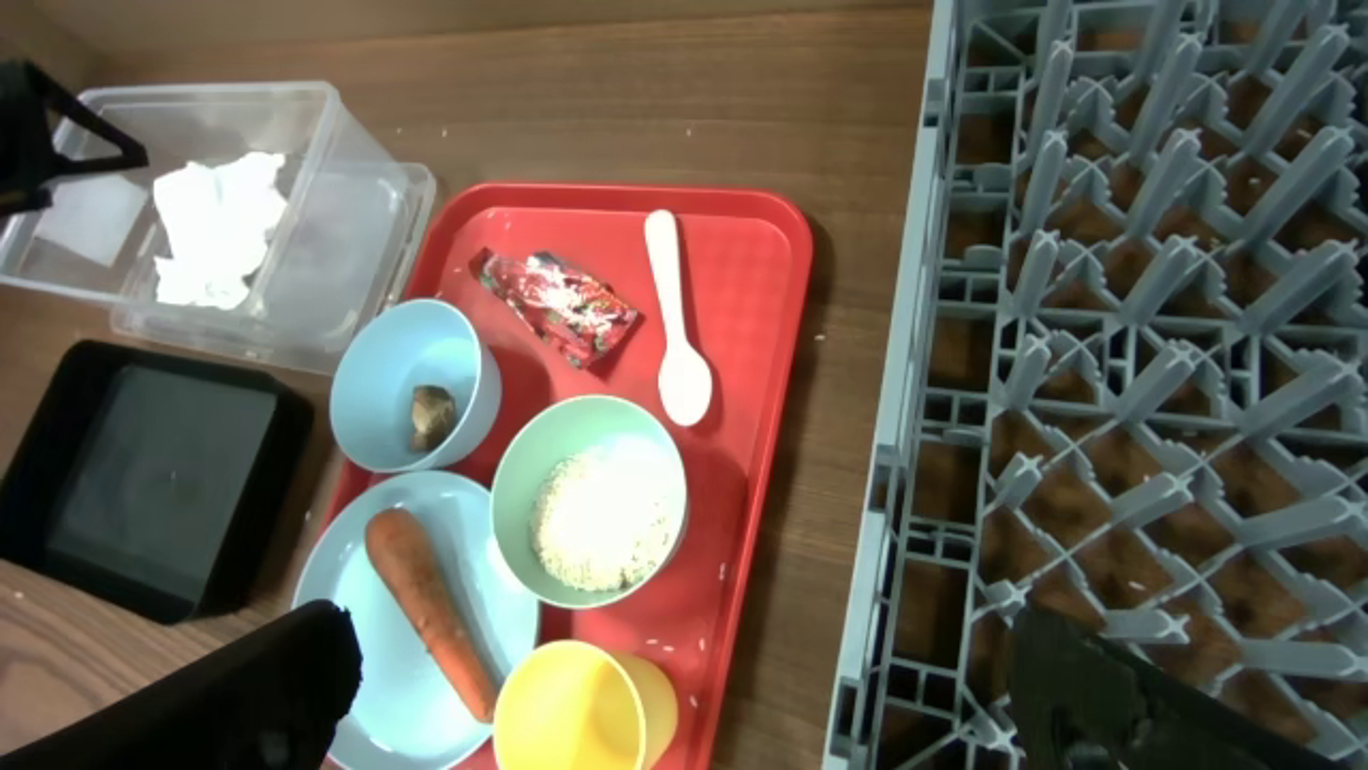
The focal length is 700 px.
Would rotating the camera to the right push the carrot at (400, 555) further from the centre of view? yes
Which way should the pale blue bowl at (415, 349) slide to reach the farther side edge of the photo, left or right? right
